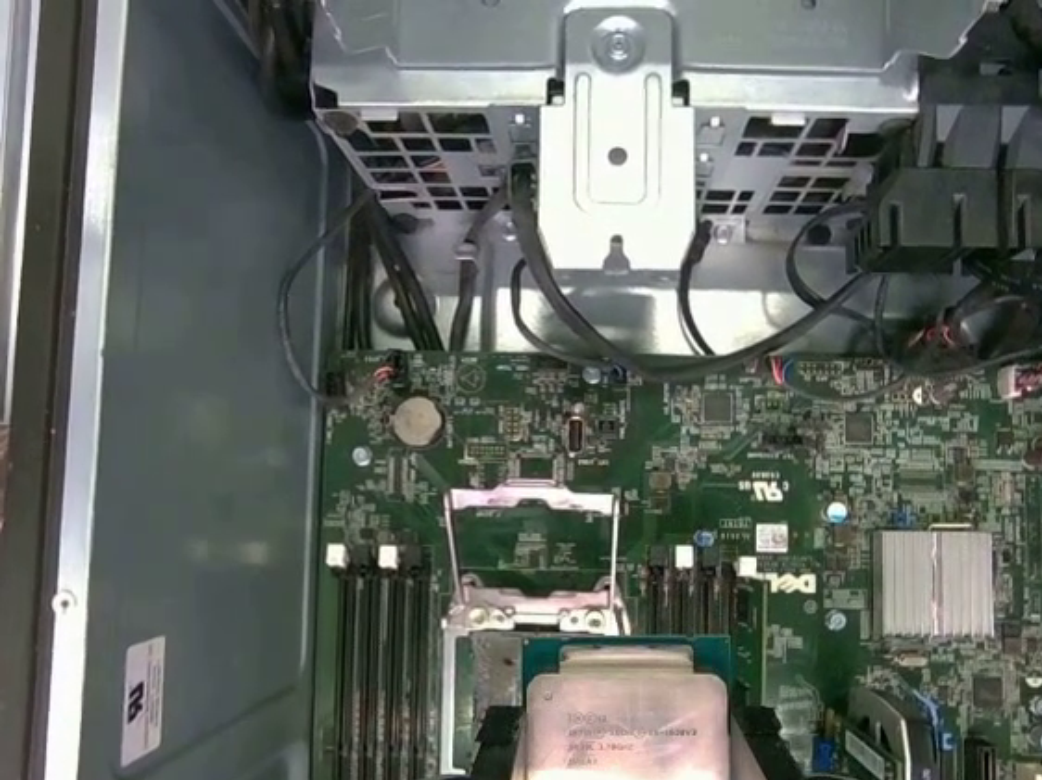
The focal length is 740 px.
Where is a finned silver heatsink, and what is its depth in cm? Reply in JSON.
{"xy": [933, 575], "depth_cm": 28.8}
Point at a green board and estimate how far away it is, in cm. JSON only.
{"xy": [744, 464], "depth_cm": 30.1}
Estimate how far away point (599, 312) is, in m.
0.32
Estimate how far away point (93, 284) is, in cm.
15.7
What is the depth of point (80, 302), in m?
0.16
